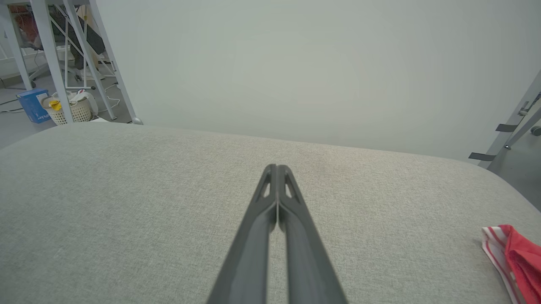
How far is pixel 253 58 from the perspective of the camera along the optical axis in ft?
1.74

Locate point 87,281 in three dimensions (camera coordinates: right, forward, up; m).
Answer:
(-0.175, 0.191, -0.127)

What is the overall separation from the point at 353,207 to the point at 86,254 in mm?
312

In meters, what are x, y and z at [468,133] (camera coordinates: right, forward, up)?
(0.484, 0.487, 0.040)

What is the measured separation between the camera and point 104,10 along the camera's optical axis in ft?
1.87

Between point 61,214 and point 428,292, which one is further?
point 61,214

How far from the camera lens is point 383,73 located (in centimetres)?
46.5

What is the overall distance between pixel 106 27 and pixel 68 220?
0.62 m

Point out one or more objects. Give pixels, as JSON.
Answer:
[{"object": "garment", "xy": [515, 257]}]

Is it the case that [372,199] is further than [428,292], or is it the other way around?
[372,199]

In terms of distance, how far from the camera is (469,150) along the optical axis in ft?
1.66

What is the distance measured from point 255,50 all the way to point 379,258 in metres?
0.50

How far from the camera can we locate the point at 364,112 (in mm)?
526

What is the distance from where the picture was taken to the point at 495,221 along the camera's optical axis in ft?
0.86

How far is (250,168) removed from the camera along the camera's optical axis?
1.081ft

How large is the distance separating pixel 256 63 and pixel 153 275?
490 mm

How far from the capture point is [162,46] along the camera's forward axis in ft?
1.91

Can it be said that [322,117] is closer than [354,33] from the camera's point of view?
No
